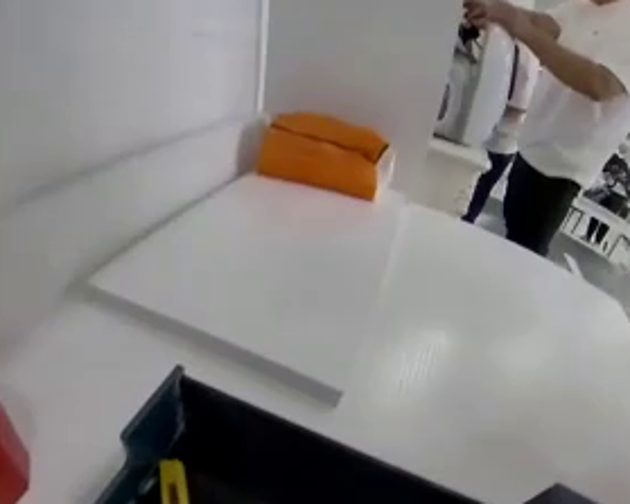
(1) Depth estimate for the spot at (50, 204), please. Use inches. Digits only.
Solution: 8.0
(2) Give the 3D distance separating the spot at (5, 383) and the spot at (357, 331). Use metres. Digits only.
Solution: 0.241
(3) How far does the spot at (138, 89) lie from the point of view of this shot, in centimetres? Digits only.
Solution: 28.2
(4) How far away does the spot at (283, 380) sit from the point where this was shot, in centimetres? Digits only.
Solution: 20.0
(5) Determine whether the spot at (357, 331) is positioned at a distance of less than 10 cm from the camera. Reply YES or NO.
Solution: NO
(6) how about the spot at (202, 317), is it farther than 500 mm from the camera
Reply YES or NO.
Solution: NO
